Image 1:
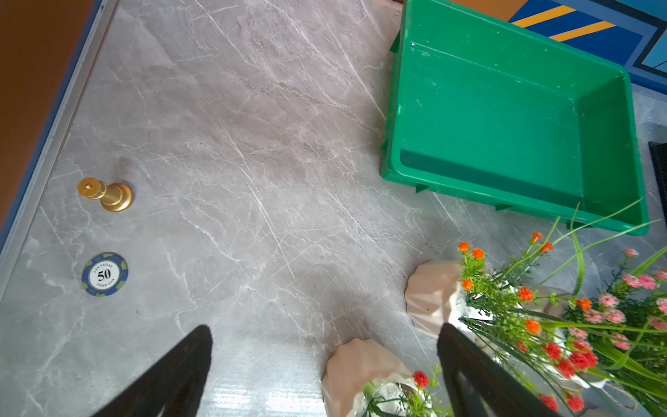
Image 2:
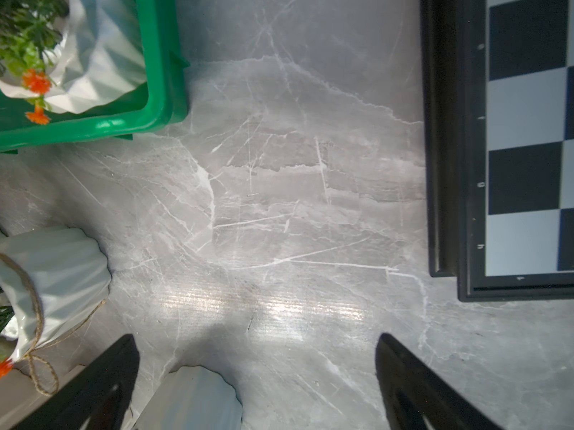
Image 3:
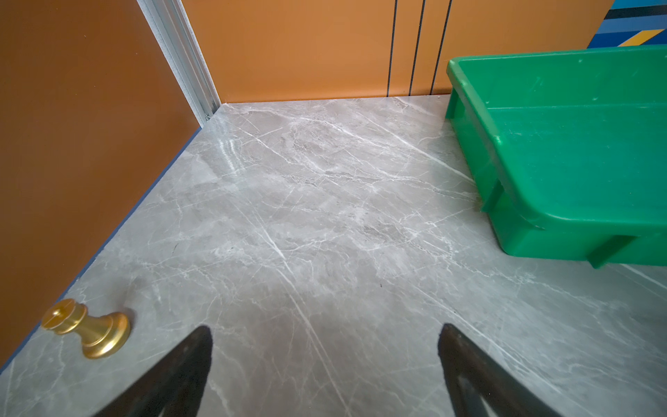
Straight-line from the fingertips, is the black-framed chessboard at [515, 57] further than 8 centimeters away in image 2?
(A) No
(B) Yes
B
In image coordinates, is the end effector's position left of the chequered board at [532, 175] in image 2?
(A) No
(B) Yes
B
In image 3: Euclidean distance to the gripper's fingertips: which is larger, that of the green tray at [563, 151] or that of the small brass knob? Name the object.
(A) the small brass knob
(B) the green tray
B
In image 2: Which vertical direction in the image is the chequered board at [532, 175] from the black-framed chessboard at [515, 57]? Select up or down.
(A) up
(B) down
B
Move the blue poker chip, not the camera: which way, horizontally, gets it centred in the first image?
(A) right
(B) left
A
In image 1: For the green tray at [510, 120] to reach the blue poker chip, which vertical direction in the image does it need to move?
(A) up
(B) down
B
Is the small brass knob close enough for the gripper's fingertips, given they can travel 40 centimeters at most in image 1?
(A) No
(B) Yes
B
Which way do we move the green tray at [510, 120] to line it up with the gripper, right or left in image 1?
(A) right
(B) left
B
